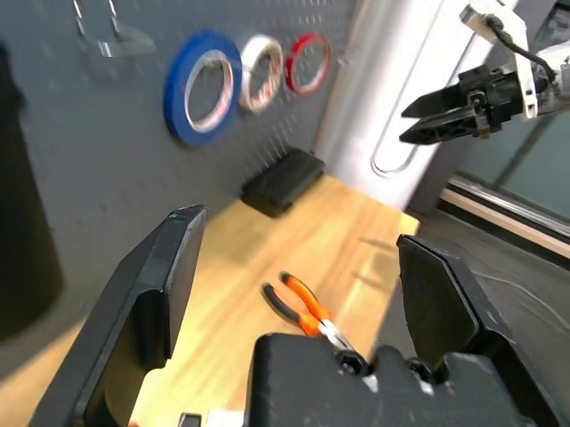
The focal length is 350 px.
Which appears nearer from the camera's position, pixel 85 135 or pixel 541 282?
pixel 85 135

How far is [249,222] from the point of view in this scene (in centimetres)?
58.3

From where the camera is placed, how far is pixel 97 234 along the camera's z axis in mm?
328

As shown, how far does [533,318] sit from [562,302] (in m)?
0.220

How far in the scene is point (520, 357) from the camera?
74 mm

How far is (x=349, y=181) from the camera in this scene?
1.093 meters

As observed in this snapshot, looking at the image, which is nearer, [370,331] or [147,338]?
[147,338]

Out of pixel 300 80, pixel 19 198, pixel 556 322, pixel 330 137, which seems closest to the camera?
pixel 19 198

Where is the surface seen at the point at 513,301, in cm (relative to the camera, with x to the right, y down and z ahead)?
(97.8, 35.8, 146.1)

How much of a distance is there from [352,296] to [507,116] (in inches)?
11.49

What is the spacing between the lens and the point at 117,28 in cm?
25.8

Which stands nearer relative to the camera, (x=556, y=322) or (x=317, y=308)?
(x=317, y=308)

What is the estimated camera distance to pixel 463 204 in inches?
69.21

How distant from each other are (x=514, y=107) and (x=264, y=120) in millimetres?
327

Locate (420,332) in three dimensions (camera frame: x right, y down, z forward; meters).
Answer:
(0.042, 0.035, 0.104)

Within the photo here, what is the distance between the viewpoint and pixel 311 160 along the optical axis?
712 mm

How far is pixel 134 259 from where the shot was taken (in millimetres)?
88

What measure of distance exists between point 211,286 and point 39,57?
1.062 ft

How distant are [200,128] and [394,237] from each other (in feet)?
1.347

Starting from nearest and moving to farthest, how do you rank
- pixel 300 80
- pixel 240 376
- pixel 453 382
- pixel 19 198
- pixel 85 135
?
1. pixel 453 382
2. pixel 19 198
3. pixel 85 135
4. pixel 240 376
5. pixel 300 80

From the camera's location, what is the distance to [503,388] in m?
0.066

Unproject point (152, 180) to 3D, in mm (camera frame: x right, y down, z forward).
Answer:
(-133, -37, 366)

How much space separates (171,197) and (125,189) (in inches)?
2.96
